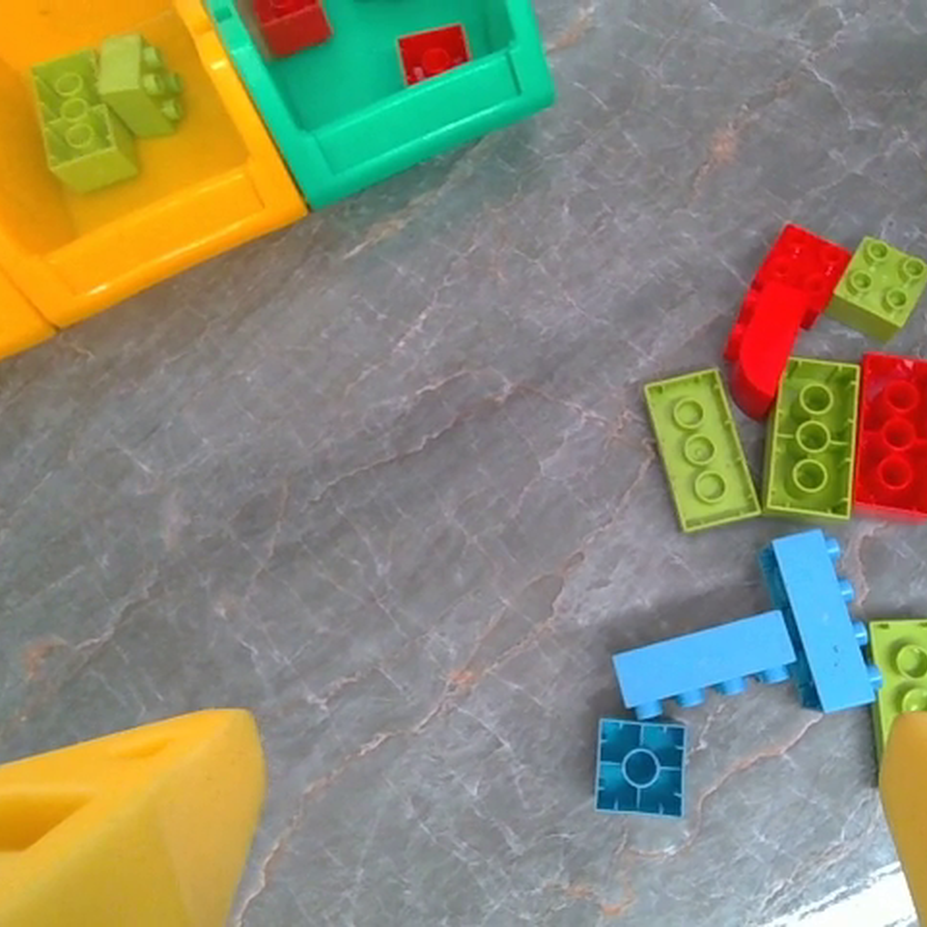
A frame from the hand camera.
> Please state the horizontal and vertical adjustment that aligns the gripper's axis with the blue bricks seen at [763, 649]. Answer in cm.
7 cm to the right, 11 cm down
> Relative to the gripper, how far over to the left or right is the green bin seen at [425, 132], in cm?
6 cm to the left
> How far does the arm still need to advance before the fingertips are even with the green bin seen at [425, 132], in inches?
about 11 in
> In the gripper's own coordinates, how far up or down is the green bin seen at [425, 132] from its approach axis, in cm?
6 cm up
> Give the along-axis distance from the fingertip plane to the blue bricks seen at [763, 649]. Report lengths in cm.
about 15 cm
